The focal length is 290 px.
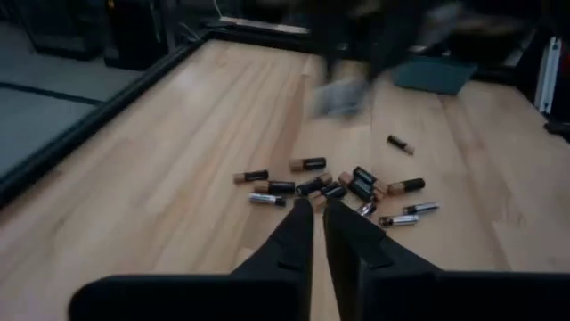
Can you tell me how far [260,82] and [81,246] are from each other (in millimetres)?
394

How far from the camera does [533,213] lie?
354 mm

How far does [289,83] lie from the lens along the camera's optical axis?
0.564 meters

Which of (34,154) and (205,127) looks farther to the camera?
(205,127)

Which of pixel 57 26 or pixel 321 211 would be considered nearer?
pixel 321 211

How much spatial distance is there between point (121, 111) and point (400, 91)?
19.92 inches

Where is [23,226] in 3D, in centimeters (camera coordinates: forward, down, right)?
(28.4, 6.4, -26.3)

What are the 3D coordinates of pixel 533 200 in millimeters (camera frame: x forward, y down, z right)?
(371, 48, 322)

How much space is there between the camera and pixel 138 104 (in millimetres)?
464

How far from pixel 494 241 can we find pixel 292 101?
0.354 metres

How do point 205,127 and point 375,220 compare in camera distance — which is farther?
point 205,127

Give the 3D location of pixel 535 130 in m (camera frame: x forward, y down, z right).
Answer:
(0.505, -0.057, 0.441)

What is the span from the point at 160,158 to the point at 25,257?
0.539ft

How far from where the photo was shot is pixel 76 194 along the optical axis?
32.0cm

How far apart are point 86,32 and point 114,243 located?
2.718 meters

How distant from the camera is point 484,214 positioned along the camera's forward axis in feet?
1.135

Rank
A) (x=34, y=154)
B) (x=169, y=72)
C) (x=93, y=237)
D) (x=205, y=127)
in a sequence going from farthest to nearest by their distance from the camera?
(x=169, y=72) → (x=205, y=127) → (x=34, y=154) → (x=93, y=237)

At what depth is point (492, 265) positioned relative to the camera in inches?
11.62

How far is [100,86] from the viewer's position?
209.9 centimetres

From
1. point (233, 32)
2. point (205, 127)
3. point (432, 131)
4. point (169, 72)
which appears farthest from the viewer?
point (233, 32)

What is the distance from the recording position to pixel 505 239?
12.63 inches

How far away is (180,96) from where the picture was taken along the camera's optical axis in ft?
1.618

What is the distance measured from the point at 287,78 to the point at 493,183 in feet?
1.282
